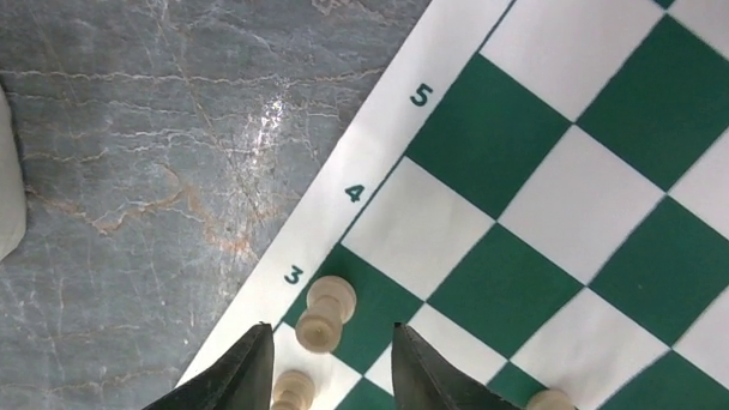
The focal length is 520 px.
How far should the end effector advance along its axis to be level with the thin green-and-white checkered board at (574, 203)? Answer in a sentence.
Projected onto the approach axis, the distance from the fingertips to the thin green-and-white checkered board comes to 0.040 m.
how much do we shift the wrist sideways to center the fingers on the thin green-and-white checkered board
Answer in a sentence.
The horizontal offset in the image from the tool tip to the thin green-and-white checkered board is 0.077 m to the right.
